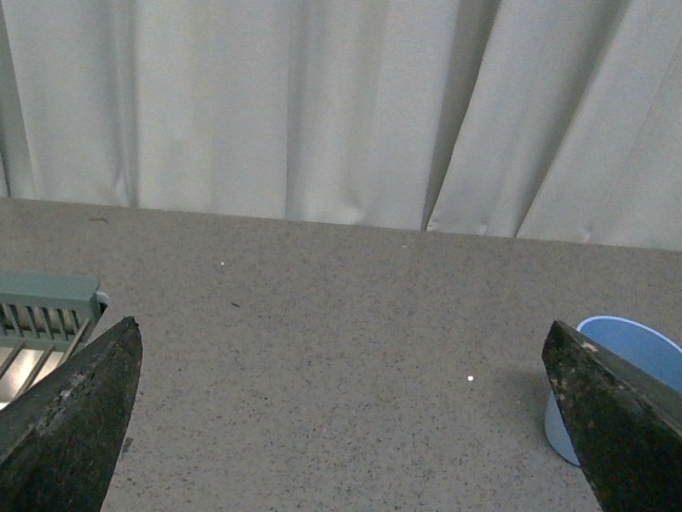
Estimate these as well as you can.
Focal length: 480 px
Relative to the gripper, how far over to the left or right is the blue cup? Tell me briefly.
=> For the blue cup: 9.7 in right.
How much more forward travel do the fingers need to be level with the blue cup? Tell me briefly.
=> 8.1 in from the fingertips.
